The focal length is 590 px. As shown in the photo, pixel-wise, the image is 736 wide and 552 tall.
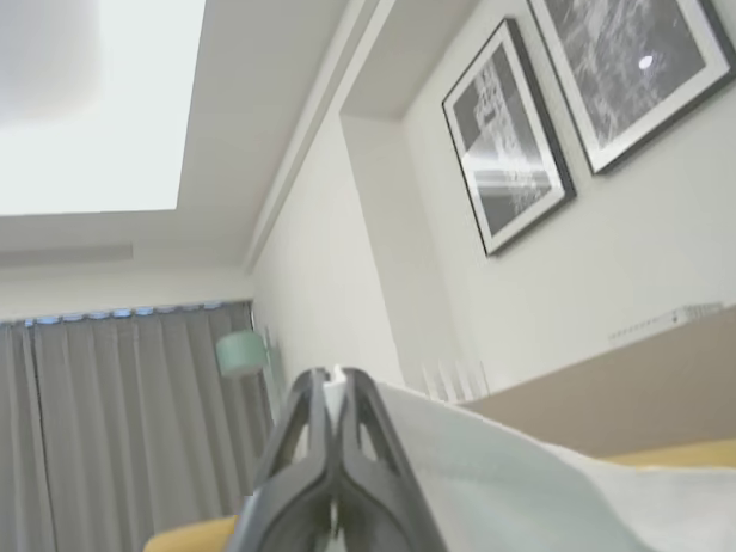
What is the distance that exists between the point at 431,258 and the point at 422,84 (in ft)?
2.240

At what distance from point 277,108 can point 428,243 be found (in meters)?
0.954

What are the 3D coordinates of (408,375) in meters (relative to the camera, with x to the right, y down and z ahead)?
(0.139, 0.349, 2.023)

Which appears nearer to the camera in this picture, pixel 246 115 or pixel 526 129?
pixel 526 129

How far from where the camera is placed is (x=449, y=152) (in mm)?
2213

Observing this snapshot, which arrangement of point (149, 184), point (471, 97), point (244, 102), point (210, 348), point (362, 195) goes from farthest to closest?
point (210, 348) → point (149, 184) → point (244, 102) → point (362, 195) → point (471, 97)

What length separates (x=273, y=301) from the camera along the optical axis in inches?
135.98

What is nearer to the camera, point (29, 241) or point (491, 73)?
point (491, 73)

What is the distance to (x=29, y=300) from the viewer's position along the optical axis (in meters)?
3.353

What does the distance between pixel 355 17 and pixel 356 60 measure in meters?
0.143

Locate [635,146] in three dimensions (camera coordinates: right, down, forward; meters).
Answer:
(0.636, -0.306, 1.471)

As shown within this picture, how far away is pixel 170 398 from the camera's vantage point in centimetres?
348.0

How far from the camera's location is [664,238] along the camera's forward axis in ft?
4.689

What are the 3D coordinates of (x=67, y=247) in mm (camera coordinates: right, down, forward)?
(-1713, -164, 3260)

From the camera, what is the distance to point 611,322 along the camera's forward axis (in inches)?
62.12

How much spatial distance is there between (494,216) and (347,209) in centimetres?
66.0

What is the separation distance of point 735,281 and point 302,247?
196.7 centimetres

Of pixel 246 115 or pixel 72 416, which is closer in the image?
pixel 246 115

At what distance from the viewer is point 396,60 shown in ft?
7.285

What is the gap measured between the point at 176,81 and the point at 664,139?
1.811 m

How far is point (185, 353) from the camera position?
363.9cm

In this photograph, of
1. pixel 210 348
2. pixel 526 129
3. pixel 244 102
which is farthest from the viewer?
pixel 210 348

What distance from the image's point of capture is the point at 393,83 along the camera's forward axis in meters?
2.329
